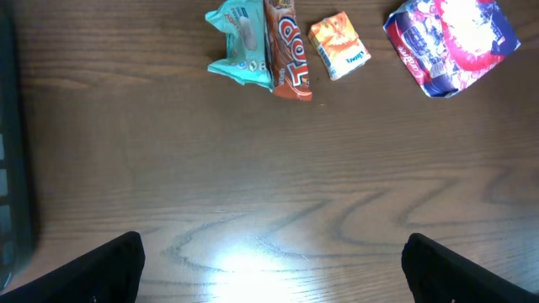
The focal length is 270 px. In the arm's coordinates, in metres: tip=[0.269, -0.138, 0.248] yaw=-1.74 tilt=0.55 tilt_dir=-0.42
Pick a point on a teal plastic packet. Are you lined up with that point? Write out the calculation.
Teal plastic packet: at (238, 19)
Going straight down, the gripper lands at: (239, 193)
Error right in the image: about -0.006 m
Error up in the image: about 0.203 m
Image right, in the arm's axes = (cos(yaw), sin(yaw)) = (cos(-1.74), sin(-1.74)) = (-0.168, -0.986)
Image up, in the arm's axes = (-sin(yaw), cos(yaw)) = (0.986, -0.168)
Move = error right * image right + error up * image up = -0.006 * (-0.168, -0.986) + 0.203 * (0.986, -0.168) = (0.201, -0.028) m
New position = tip + move = (0.269, -0.138) + (0.201, -0.028) = (0.470, -0.166) m
Distance to move = sqrt(0.201^2 + (-0.028)^2) = 0.203 m
Lined up (within 0.02 m)? 0.203 >= 0.02, so no
